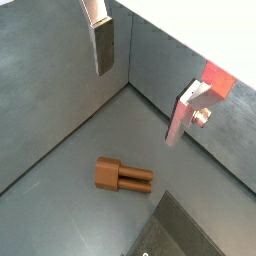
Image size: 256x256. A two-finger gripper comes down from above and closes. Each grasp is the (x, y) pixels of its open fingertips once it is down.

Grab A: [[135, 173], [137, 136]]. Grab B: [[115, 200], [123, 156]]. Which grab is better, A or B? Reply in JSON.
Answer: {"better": "B", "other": "finger_hits_object"}

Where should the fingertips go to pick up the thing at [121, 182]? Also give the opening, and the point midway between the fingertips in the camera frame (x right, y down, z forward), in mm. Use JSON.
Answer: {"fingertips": [[118, 197], [120, 158]], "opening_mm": 59, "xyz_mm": [-10, 66, 289]}

